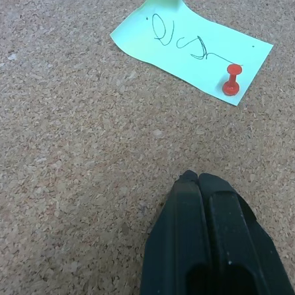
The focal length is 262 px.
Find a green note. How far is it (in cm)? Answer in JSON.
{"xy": [190, 44], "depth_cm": 14.2}
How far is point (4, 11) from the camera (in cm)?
14.5
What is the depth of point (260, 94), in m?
0.13
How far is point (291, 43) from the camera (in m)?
0.15
